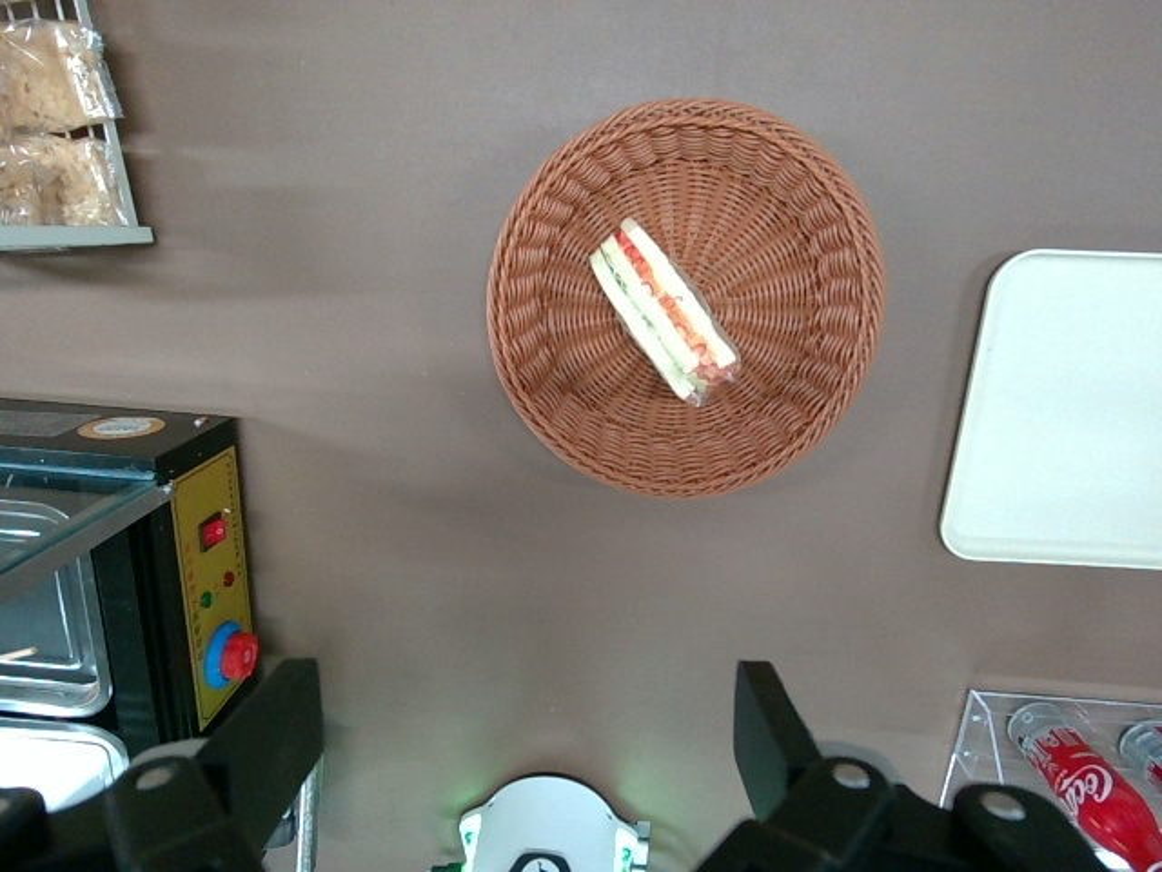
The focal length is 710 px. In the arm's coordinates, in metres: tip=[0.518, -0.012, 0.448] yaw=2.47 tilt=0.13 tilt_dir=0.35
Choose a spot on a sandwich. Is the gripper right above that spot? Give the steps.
Sandwich: pixel (661, 315)
Going straight down, the gripper lands at: (604, 362)
Offset right in the image ≈ 0.042 m
Offset up in the image ≈ 0.048 m
Image right, in the arm's axes = (cos(yaw), sin(yaw)) = (cos(2.47), sin(2.47)) = (-0.783, 0.622)
Image up, in the arm's axes = (-sin(yaw), cos(yaw)) = (-0.622, -0.783)
Move = offset right × image right + offset up × image up = 0.042 × (-0.783, 0.622) + 0.048 × (-0.622, -0.783) = (-0.063, -0.011) m
Goal = tip + move = (0.518, -0.012) + (-0.063, -0.011) = (0.455, -0.023) m
Length of the move = √((-0.063)² + (-0.011)²) = 0.064 m
Lined up (within 0.02 m)? 0.064 ≥ 0.02, so no
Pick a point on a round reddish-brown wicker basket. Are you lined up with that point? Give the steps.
Round reddish-brown wicker basket: pixel (545, 371)
Going straight down, the gripper lands at: (604, 362)
Offset right in the image ≈ -0.047 m
Offset up in the image ≈ -0.005 m
Image right, in the arm's axes = (cos(yaw), sin(yaw)) = (cos(2.47), sin(2.47)) = (-0.783, 0.622)
Image up, in the arm's axes = (-sin(yaw), cos(yaw)) = (-0.622, -0.783)
Move = offset right × image right + offset up × image up = -0.047 × (-0.783, 0.622) + (-0.005) × (-0.622, -0.783) = (0.040, -0.025) m
Goal = tip + move = (0.518, -0.012) + (0.040, -0.025) = (0.558, -0.037) m
Length of the move = √(0.040² + (-0.025)²) = 0.047 m
Lined up (within 0.02 m)? 0.047 ≥ 0.02, so no
